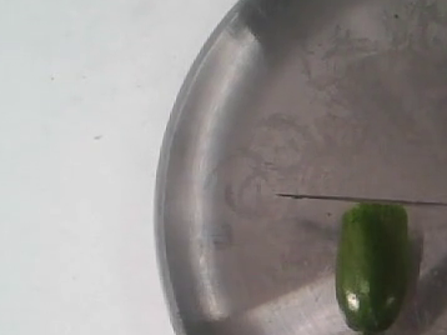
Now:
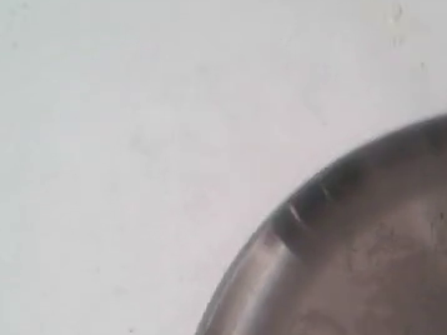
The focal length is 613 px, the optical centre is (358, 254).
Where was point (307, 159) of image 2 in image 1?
out of view
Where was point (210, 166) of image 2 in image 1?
out of view
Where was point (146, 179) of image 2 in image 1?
out of view
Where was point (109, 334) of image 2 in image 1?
[76, 141]
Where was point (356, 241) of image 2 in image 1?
[313, 44]
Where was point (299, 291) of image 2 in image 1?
[260, 95]
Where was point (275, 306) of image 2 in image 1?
[238, 110]
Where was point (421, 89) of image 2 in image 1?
out of view
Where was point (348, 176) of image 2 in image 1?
out of view
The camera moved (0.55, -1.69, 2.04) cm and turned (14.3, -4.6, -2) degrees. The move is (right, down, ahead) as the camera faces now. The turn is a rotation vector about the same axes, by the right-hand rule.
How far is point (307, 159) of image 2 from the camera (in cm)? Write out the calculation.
Same point in image 1: out of view, so can't triangulate
Depth by eye ≈ 28.5 cm
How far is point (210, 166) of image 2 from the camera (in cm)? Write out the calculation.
Same point in image 1: out of view, so can't triangulate
Depth by eye ≈ 28.8 cm
